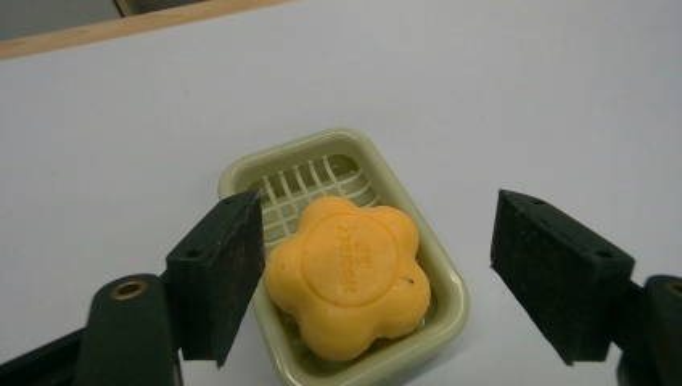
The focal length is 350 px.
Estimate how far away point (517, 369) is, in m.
0.159
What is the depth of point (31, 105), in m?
0.246
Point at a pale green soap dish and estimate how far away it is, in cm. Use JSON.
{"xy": [330, 164], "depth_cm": 20.1}
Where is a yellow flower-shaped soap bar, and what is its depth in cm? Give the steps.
Pixel: (346, 280)
Endpoints: (277, 304), (416, 241)
Size in pixels = sqrt((416 - 277)^2 + (304 - 241)^2) = 153 px
True size: about 6.1 cm
Distance from the camera = focal length * true size / size in pixels = 350 * 6.1 / 153 = 14.0 cm
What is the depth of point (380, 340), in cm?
13.8
